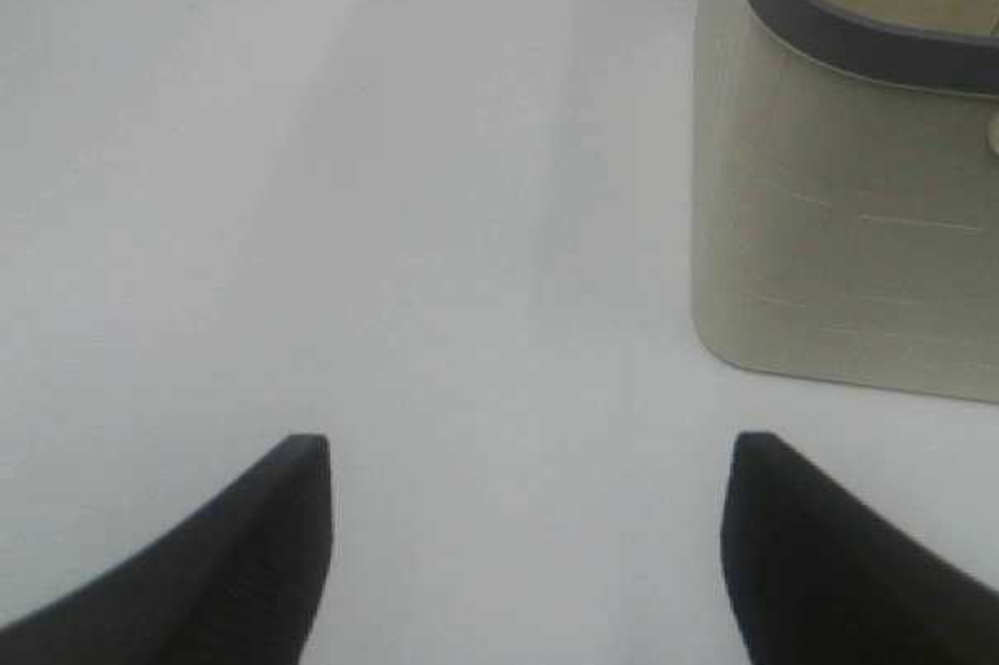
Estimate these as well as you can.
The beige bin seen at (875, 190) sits 246 mm from the gripper's fingertips.
